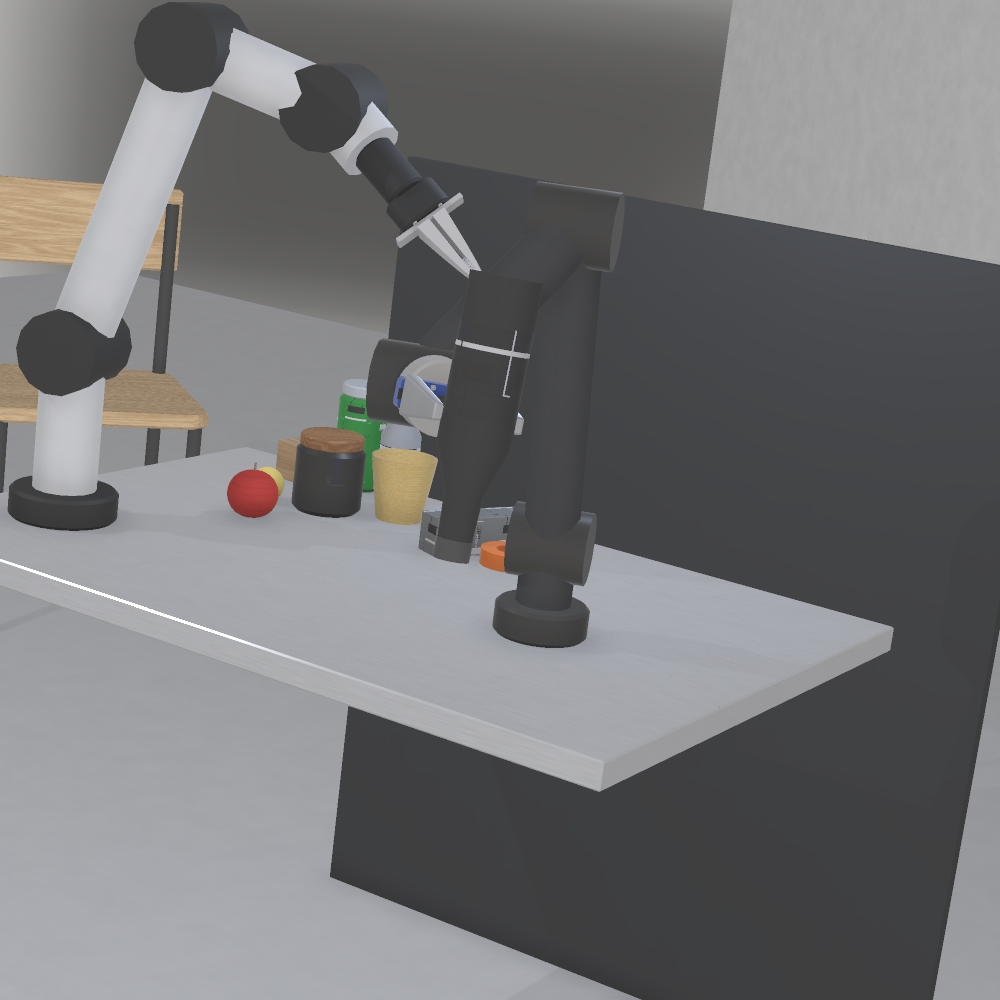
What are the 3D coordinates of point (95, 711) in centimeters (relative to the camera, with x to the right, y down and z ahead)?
(-73.3, 38.3, 408.8)

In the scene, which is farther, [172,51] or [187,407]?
[187,407]

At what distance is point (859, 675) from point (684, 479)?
1.165 feet

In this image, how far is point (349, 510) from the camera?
9.023 ft

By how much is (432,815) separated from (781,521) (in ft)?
2.48

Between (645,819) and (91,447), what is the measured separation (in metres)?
1.04

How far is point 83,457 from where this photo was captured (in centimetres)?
256.2

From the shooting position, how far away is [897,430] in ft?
9.47

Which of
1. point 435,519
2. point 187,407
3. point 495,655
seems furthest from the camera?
point 187,407

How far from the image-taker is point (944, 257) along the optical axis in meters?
2.82

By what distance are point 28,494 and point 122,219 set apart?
333 millimetres

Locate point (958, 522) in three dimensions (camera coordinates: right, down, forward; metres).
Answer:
(0.581, 0.029, 2.858)

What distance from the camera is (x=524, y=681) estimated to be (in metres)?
2.23

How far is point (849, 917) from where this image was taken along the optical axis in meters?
3.02

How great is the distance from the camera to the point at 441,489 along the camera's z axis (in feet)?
10.78

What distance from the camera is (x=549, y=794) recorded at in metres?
3.26

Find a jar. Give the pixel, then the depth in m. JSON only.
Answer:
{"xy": [329, 472], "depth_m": 2.725}

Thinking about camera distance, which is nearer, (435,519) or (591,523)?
(591,523)
